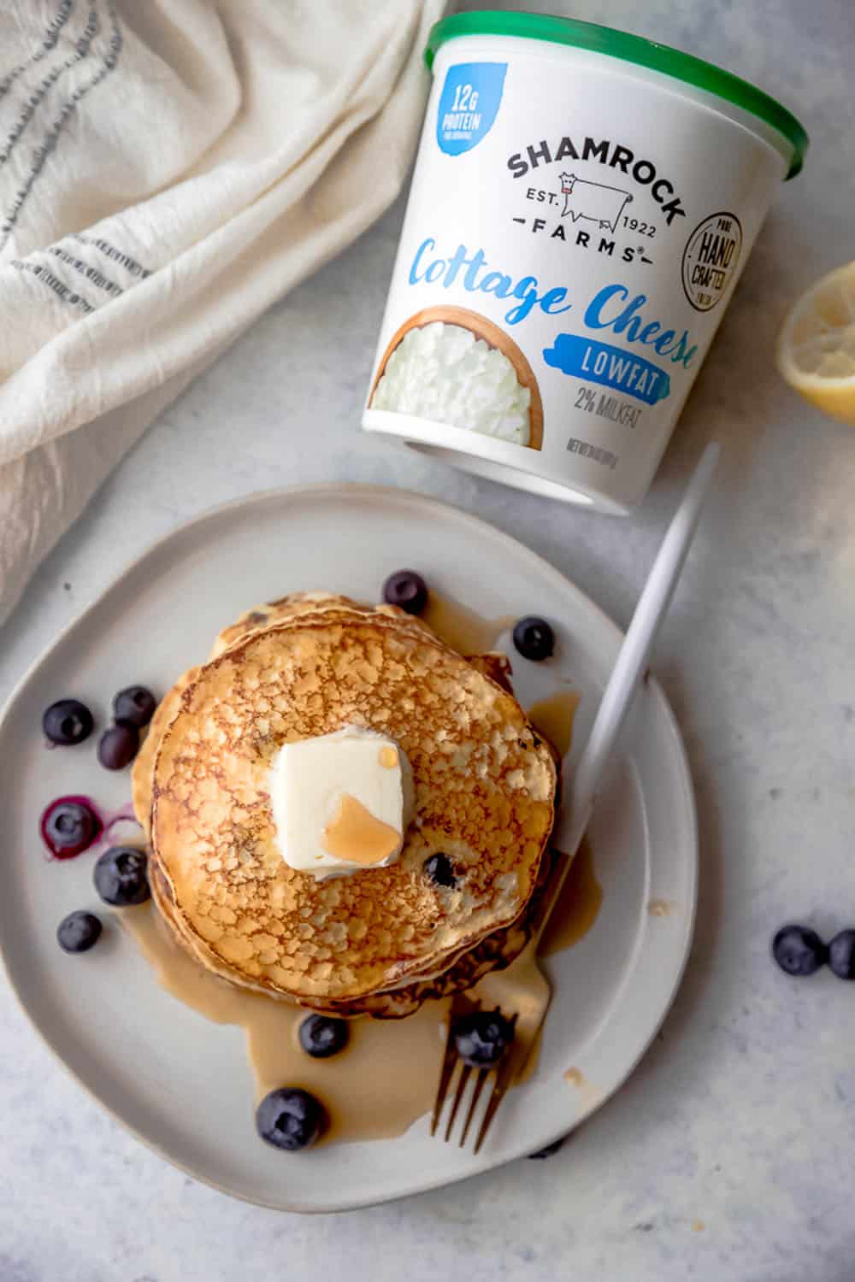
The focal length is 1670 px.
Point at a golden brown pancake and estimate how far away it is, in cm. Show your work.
Position in the image: (366, 907)
Opposite edges: (154, 884), (531, 730)
Span in pixels = sqrt((531 - 154)**2 + (884 - 730)**2) = 407 px
True span ~ 12.5 cm
Depth = focal length * true span / span in pixels = 1670 * 12.5 / 407 = 51.3 cm
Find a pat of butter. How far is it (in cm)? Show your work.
Position in the image: (341, 802)
Opposite edges: (303, 871), (377, 733)
Span in pixels = sqrt((377 - 303)**2 + (871 - 733)**2) = 157 px
True span ~ 4.6 cm
Depth = focal length * true span / span in pixels = 1670 * 4.6 / 157 = 48.9 cm
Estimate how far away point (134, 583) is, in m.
0.569
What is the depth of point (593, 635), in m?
0.567
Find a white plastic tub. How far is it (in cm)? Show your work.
Position in the image: (567, 251)
Opposite edges: (498, 479), (636, 36)
Span in pixels = sqrt((636 - 498)**2 + (479 - 36)**2) = 464 px
True span ~ 13.4 cm
Depth = focal length * true span / span in pixels = 1670 * 13.4 / 464 = 48.2 cm
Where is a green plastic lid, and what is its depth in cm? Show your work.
Position in the image: (629, 55)
Opposite edges: (437, 22), (804, 130)
Span in pixels = sqrt((804 - 437)**2 + (130 - 22)**2) = 383 px
True span ~ 10.6 cm
Depth = focal length * true span / span in pixels = 1670 * 10.6 / 383 = 46.2 cm
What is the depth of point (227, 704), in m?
0.517
